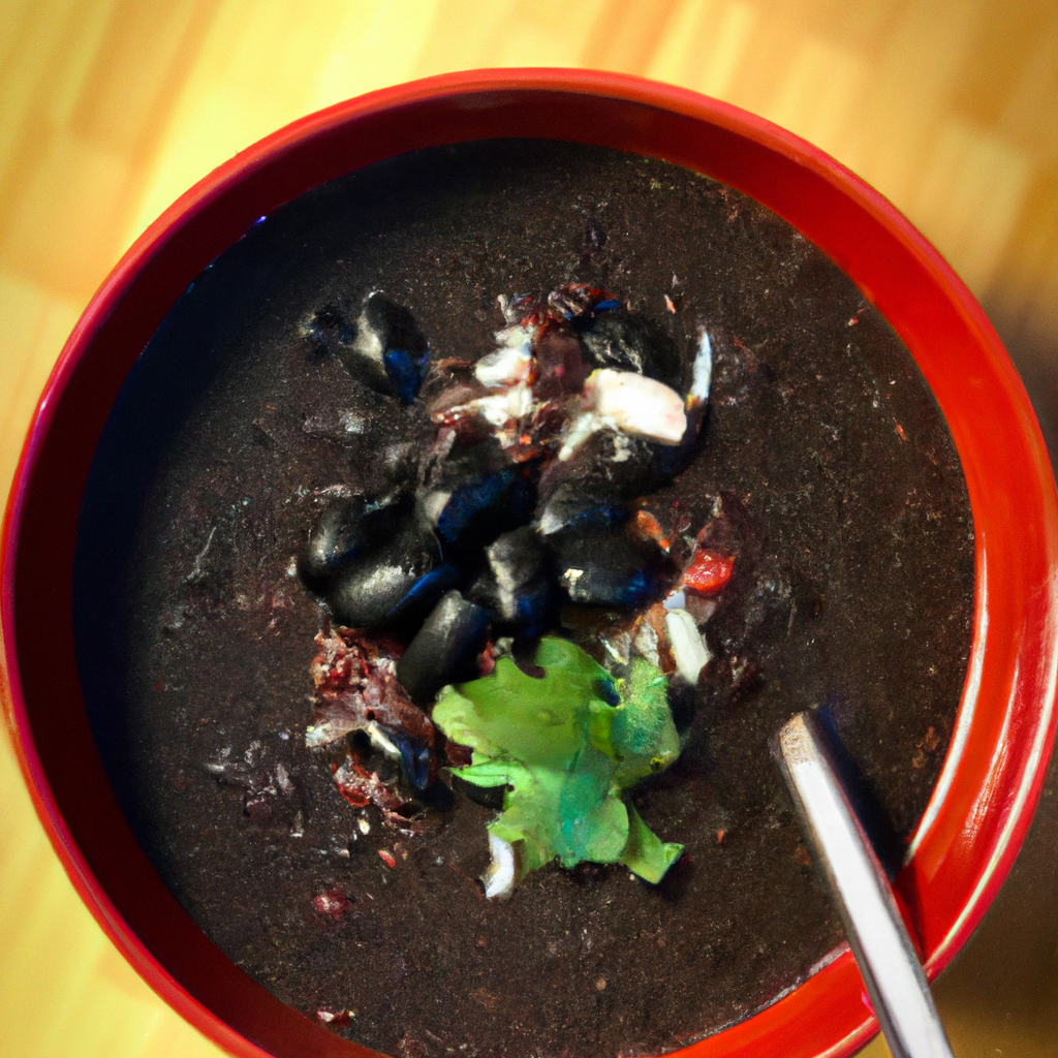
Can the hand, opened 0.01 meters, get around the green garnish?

nope

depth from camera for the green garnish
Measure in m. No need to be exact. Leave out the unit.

0.12

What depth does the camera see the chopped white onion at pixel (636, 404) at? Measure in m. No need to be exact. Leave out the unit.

0.12

